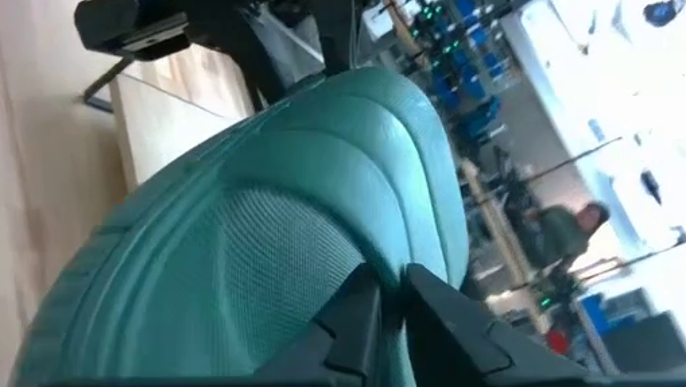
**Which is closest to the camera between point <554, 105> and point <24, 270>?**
point <24, 270>

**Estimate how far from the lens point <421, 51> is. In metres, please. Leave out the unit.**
3.35

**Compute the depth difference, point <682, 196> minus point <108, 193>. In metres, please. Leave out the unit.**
3.14

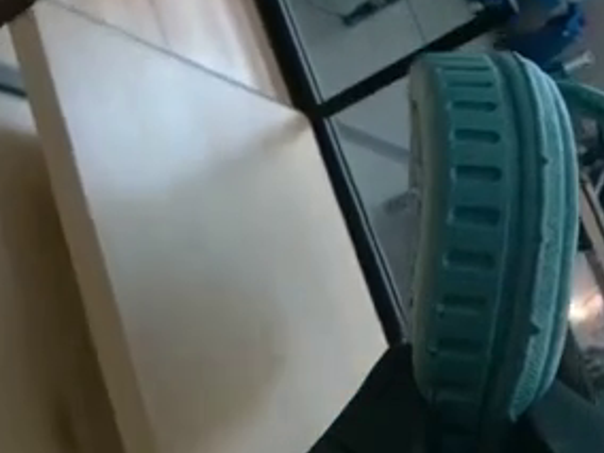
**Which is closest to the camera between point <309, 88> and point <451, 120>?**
point <451, 120>

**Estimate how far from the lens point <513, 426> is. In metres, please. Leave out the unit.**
0.08

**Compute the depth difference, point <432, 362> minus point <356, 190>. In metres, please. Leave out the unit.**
-0.43

